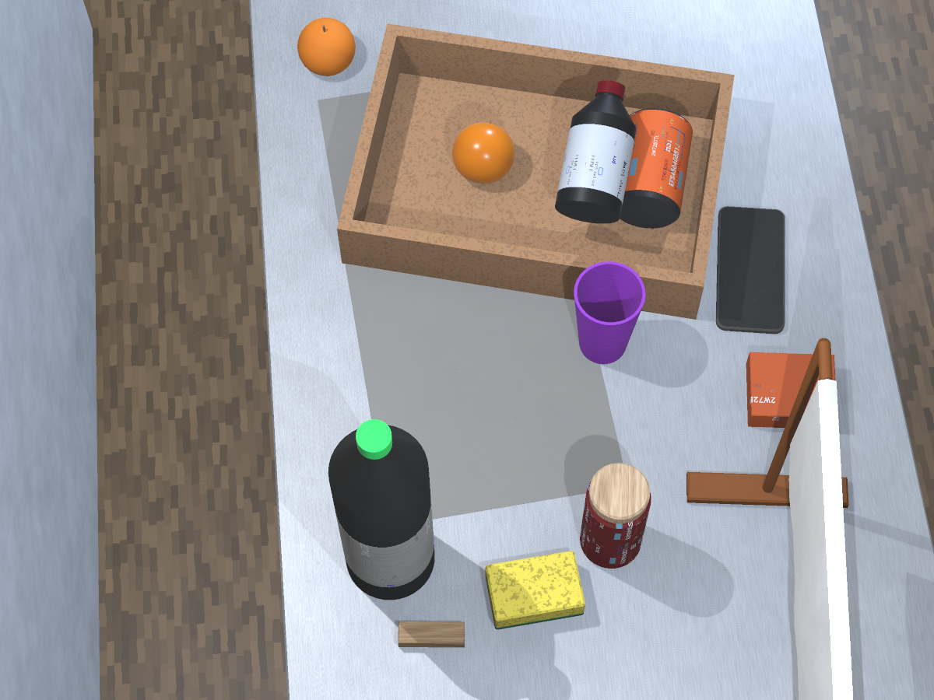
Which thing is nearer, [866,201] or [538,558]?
[538,558]

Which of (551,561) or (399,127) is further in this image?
(399,127)

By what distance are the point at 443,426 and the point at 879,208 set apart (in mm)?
1130

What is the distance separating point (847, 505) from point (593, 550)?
10.38 inches

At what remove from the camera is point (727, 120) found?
1942 millimetres

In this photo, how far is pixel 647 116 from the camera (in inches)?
76.58

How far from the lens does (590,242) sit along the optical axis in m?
1.962

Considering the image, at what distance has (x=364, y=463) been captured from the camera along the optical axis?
61.08 inches

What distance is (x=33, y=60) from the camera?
2.384 m

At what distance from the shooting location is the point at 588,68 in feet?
6.499

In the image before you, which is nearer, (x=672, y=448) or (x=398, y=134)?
(x=672, y=448)

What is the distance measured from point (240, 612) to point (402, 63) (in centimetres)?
84.8

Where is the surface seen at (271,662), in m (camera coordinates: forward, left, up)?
(2.463, 0.263, -0.420)

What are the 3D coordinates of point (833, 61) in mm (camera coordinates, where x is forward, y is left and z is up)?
(2871, -573, 452)

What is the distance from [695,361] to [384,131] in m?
0.428

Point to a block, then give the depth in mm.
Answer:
[431,634], 1765 mm

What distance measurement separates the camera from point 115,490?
2.571 meters

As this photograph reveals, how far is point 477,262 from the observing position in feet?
6.230

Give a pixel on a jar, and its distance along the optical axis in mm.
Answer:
(615,515), 1682 mm
